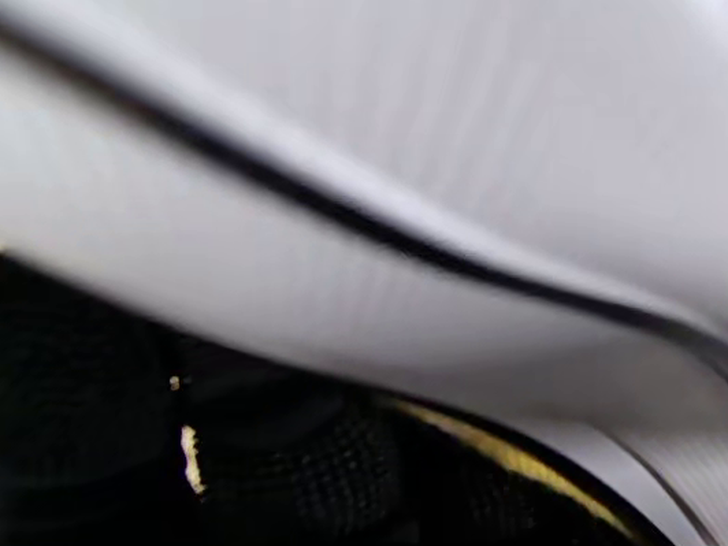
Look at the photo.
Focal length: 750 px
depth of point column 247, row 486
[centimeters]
About 7.4 cm
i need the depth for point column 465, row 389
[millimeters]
About 65 mm
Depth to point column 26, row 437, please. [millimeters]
About 73 mm
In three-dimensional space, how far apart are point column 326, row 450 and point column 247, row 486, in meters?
About 0.009 m
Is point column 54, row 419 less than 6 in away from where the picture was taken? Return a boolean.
True
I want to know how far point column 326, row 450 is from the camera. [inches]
About 2.9 in
